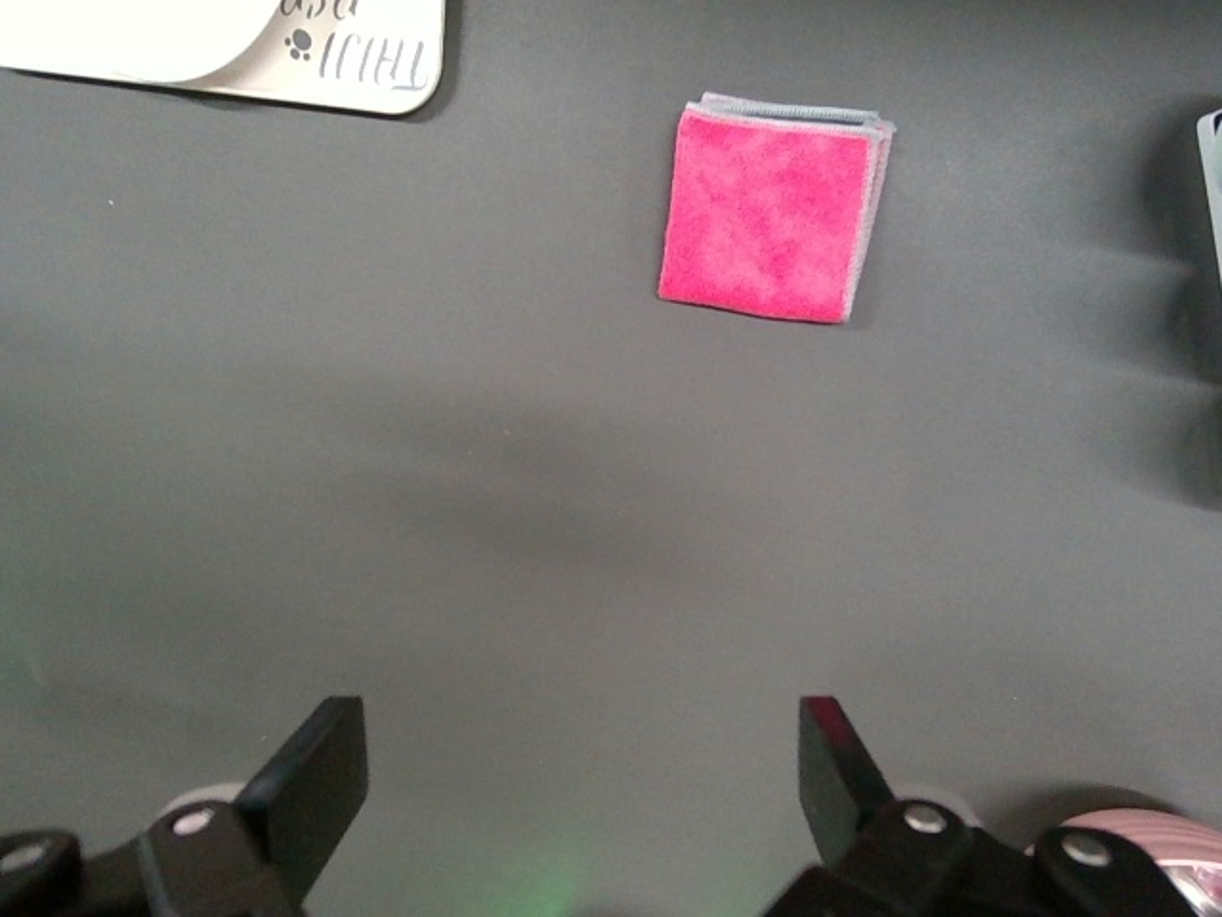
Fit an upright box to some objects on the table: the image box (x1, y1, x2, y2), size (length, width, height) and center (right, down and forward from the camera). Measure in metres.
pink folded cloth: [659, 94, 894, 323], [0.124, 0.121, 0.019], [0.097, -0.152, 0.452] m

